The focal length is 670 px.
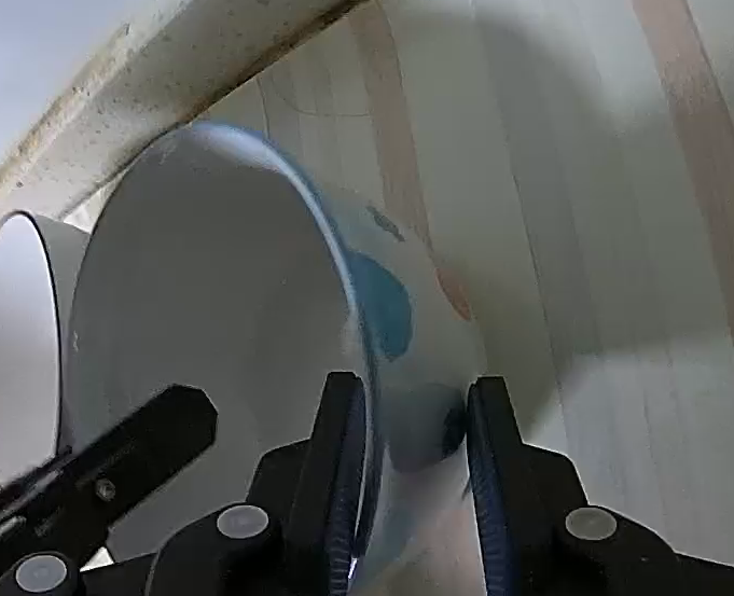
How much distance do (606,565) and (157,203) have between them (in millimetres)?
133

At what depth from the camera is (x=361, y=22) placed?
195 millimetres

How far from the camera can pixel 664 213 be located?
0.440 feet

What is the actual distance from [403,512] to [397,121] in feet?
0.371

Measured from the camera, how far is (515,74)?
0.159 meters

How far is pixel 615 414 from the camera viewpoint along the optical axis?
14.0cm

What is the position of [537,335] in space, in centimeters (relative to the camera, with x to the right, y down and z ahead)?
(4.0, 0.9, 15.4)

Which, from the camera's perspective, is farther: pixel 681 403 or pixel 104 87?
pixel 104 87

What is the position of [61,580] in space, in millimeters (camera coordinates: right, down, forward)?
(-36, 34, 69)

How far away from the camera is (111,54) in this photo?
0.218 meters

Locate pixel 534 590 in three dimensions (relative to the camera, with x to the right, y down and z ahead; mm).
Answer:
(19, 35, 72)

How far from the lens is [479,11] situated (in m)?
0.167

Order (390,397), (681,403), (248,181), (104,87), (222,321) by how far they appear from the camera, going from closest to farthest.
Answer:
(390,397), (681,403), (248,181), (222,321), (104,87)

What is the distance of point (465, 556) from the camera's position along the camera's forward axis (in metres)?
0.163

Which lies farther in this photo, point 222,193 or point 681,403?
point 222,193

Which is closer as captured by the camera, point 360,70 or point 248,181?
point 248,181

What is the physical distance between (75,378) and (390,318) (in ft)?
0.326

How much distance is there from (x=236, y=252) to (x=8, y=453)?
15.3 cm

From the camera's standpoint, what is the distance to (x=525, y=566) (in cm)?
7.4

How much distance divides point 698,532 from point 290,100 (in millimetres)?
175

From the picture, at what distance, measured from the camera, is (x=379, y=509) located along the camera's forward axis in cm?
10.6

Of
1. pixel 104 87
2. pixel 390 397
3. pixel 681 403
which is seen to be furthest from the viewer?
pixel 104 87

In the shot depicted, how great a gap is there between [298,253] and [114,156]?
13.9 centimetres
